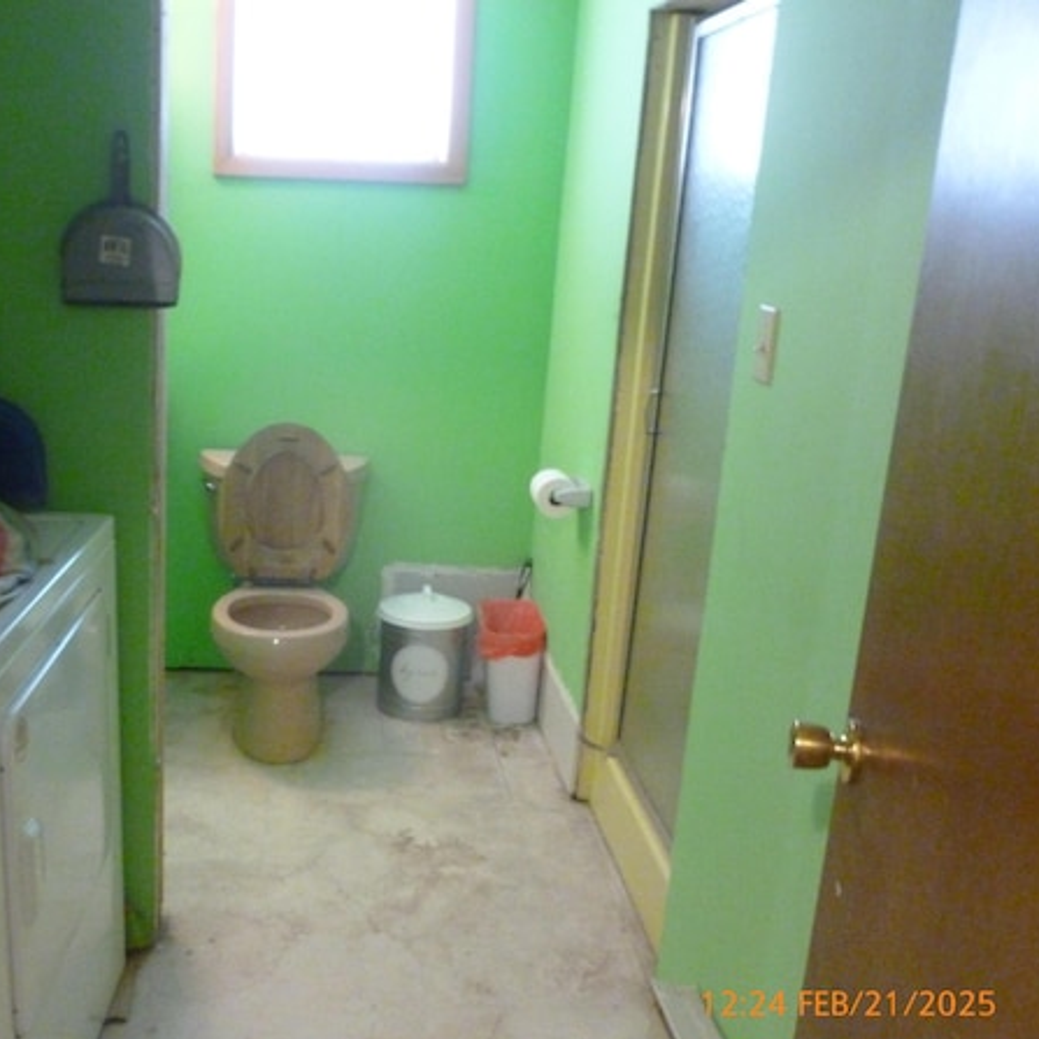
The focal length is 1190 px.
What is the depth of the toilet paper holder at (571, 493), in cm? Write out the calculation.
Edge pixels: (548, 494), (593, 493)
True size ≈ 11.4 cm
Size in pixels = √((593 − 548)² + (494 − 493)²) = 45 px
Depth = focal length × true size ÷ size in pixels = 1190 × 11.4 ÷ 45 = 301.5 cm
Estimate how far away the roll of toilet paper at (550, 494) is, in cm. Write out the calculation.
Edge pixels: (552, 468), (552, 518)
True size ≈ 13.1 cm
Size in pixels = 518 − 468 = 50 px
Depth = focal length × true size ÷ size in pixels = 1190 × 13.1 ÷ 50 = 311.8 cm
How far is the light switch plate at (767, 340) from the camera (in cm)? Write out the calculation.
Edge pixels: (770, 305), (762, 386)
True size ≈ 12.1 cm
Size in pixels = √((770 − 762)² + (386 − 305)²) = 81 px
Depth = focal length × true size ÷ size in pixels = 1190 × 12.1 ÷ 81 = 177.8 cm
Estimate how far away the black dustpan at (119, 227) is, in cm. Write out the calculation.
Edge pixels: (120, 130), (120, 307)
True size ≈ 29.5 cm
Size in pixels = 307 − 130 = 177 px
Depth = focal length × true size ÷ size in pixels = 1190 × 29.5 ÷ 177 = 198.3 cm
